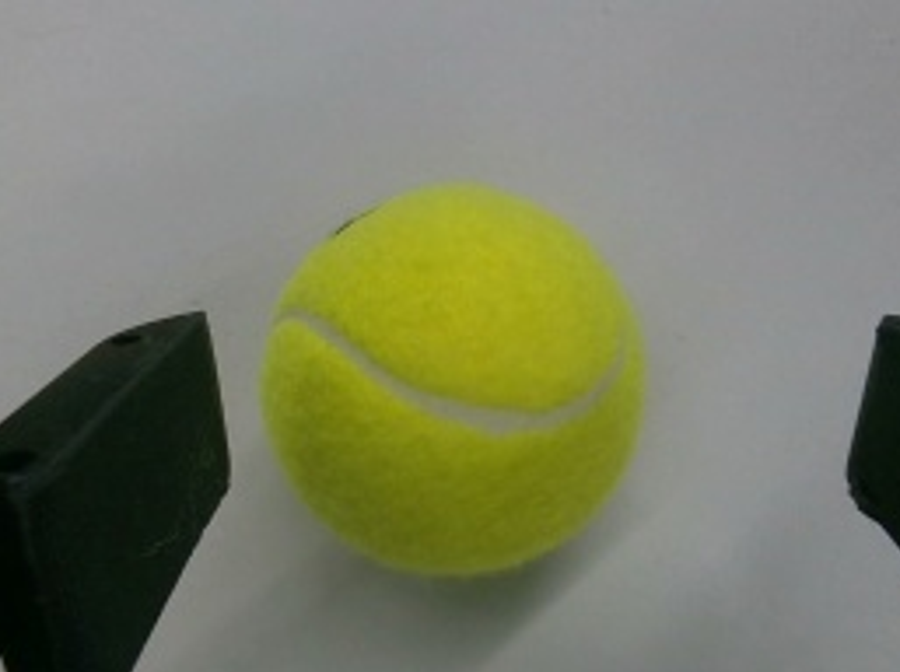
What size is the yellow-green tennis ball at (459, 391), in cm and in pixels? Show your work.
Real size ≈ 5.9 cm
Edges: (371, 214), (541, 556)
Size in the image = √((541 − 371)² + (556 − 214)²) = 382 px
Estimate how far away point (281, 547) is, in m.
0.153
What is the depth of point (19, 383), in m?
0.160
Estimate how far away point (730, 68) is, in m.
0.208
